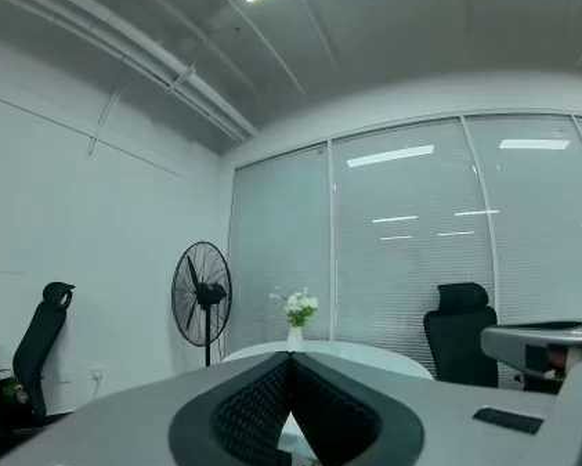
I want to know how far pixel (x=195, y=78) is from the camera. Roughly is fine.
It's roughly 145 centimeters from the lens.
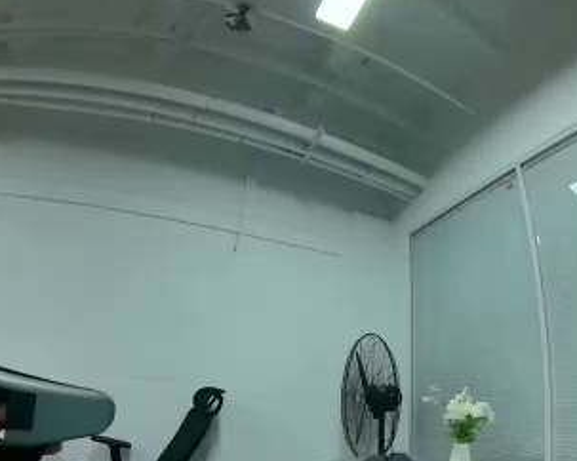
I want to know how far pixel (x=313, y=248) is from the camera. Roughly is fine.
It's roughly 236 centimeters from the lens.
